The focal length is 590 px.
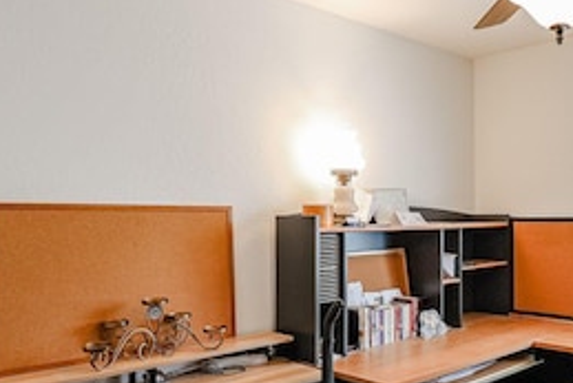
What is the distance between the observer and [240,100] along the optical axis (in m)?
2.84

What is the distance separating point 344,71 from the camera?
3184 mm

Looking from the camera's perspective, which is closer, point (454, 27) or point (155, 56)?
point (155, 56)

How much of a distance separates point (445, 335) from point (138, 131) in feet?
5.81

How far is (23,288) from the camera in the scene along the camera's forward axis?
2.30 m

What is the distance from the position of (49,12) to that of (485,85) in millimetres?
2501

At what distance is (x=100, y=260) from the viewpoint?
8.04 feet

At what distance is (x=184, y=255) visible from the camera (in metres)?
2.64

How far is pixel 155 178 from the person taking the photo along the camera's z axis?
261 cm

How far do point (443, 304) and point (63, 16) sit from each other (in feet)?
7.22

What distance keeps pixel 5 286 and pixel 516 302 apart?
2647mm

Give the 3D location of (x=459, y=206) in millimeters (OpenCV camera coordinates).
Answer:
(1137, 98, 3710)

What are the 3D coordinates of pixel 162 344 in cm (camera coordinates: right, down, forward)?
(-45, 60, 246)

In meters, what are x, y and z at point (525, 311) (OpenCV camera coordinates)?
(1.49, 0.74, 3.39)

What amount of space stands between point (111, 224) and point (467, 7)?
1.91 meters

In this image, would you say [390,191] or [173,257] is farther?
[390,191]

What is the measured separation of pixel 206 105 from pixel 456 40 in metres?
1.60

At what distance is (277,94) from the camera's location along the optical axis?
2.95 m

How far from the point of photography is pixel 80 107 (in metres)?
2.47

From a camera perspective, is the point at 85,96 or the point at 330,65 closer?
the point at 85,96

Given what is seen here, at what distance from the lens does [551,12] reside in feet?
5.21
